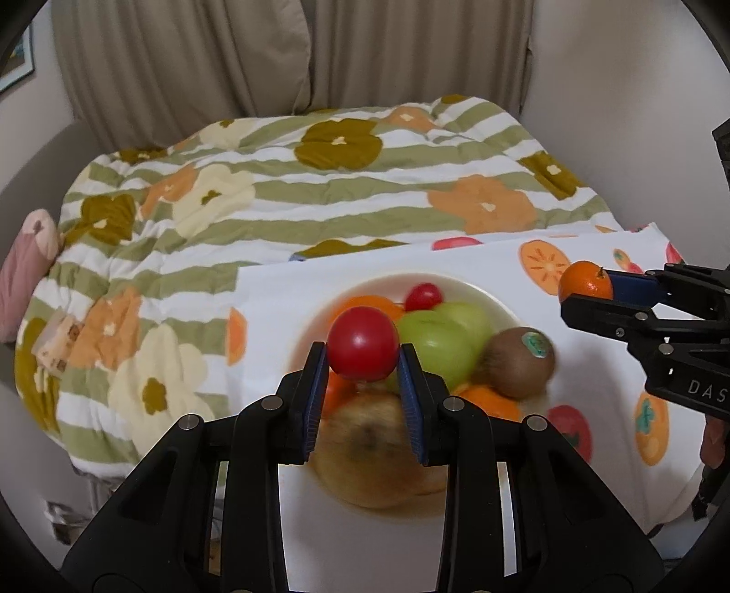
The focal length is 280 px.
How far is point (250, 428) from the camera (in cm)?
6.6
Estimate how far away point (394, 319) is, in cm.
18.7
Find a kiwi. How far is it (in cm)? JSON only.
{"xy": [518, 363], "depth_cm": 14.3}
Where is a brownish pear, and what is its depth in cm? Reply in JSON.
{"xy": [370, 452], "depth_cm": 12.4}
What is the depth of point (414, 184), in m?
0.662
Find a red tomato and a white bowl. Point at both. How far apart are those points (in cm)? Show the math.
Red tomato: pixel (364, 343), depth ≈ 10.6 cm
White bowl: pixel (475, 292), depth ≈ 22.4 cm
Offset across the image ≈ 9.5 cm
Depth offset = 22.4 − 10.6 = 11.8 cm
Distance = √(offset across the image² + depth offset²) = √(9.5² + 11.8²) = 15.1 cm
